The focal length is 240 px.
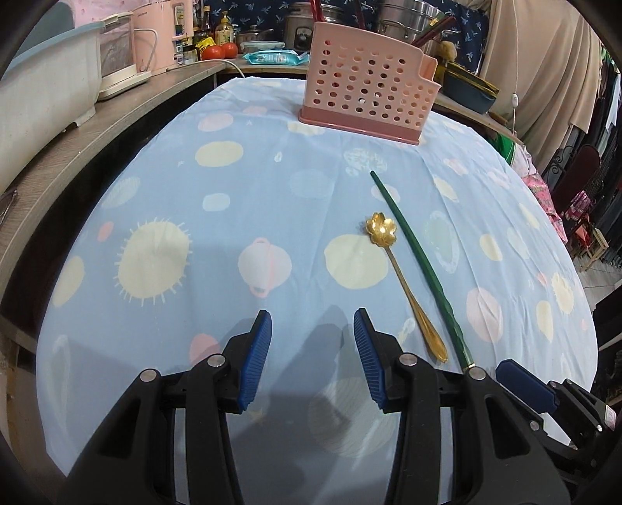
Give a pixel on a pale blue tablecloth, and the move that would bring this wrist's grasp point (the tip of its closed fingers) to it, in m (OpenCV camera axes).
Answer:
[163, 186], offset (-0.138, -0.096, 0.057)

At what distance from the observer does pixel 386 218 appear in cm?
18.3

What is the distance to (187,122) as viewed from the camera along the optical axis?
27.0 cm

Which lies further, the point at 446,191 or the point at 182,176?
the point at 446,191

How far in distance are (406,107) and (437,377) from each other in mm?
328

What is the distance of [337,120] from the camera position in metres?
0.287

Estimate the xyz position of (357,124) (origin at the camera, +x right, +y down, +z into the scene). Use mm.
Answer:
(63, -175, 290)

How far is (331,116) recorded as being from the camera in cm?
28.3

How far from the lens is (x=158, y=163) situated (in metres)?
0.208

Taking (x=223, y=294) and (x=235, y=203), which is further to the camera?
(x=235, y=203)

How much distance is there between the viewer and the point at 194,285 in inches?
5.38

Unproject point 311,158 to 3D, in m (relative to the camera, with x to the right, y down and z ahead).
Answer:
(0.000, -0.097, 0.235)

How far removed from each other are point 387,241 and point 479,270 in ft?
0.314

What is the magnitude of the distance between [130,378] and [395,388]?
13.7 cm

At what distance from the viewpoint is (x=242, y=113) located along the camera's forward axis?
289 millimetres

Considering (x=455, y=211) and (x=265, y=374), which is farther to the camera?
(x=455, y=211)

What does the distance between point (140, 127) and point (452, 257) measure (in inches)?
16.79

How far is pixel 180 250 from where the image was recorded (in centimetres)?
15.0

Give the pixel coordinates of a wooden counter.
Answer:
[97, 128]
